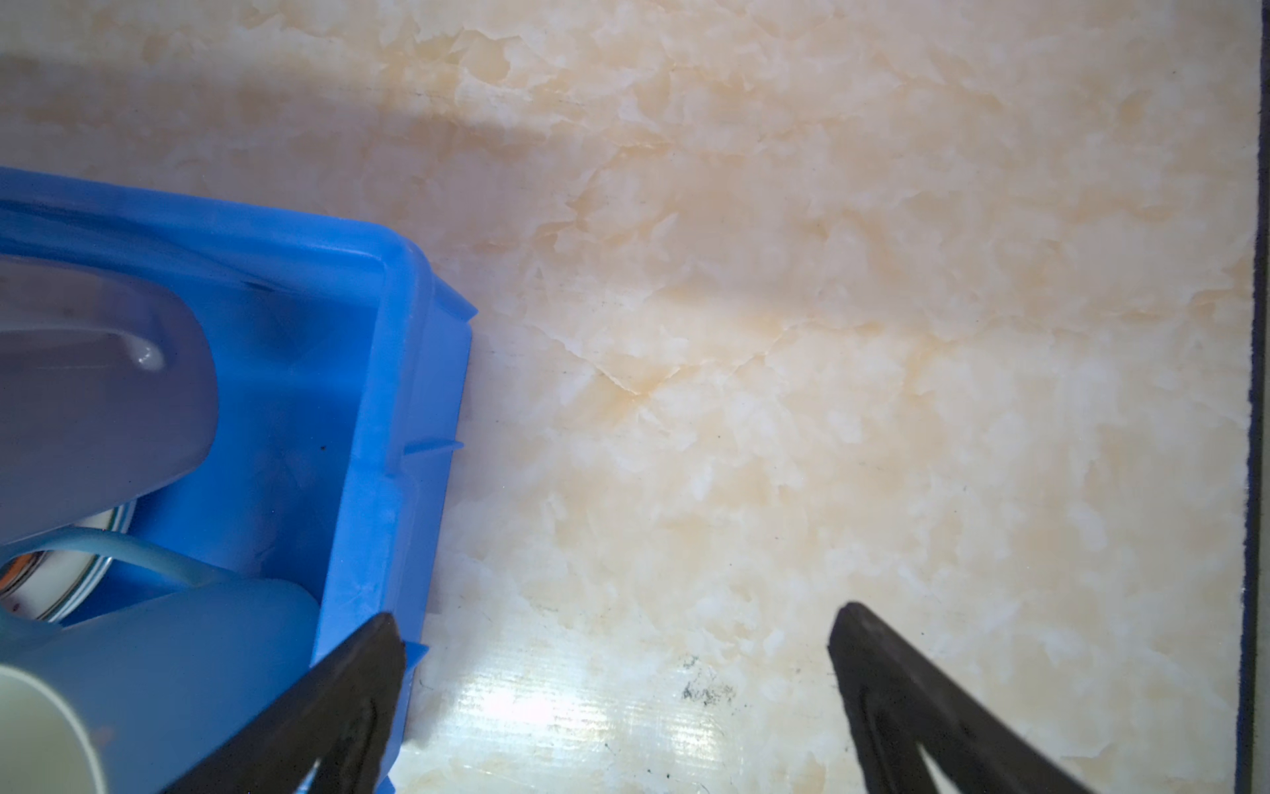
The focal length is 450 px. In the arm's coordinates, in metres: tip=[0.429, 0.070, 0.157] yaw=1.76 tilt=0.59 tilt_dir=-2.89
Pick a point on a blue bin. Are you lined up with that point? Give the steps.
Blue bin: pixel (337, 329)
Going straight down, the gripper lands at: (624, 513)
Error right in the picture ≈ -0.156 m
Error up in the picture ≈ 0.093 m
Picture right, in the arm's axes = (cos(yaw), sin(yaw)) = (cos(1.76), sin(1.76)) = (-0.188, 0.982)
Picture up, in the arm's axes = (-sin(yaw), cos(yaw)) = (-0.982, -0.188)
Move = error right · picture right + error up · picture up = -0.156 · (-0.188, 0.982) + 0.093 · (-0.982, -0.188) = (-0.062, -0.171) m
Goal = tip + move = (0.429, 0.070) + (-0.062, -0.171) = (0.367, -0.101) m
Length of the move = √((-0.062)² + (-0.171)²) = 0.182 m
Lined up (within 0.02 m)? 0.182 ≥ 0.02, so no
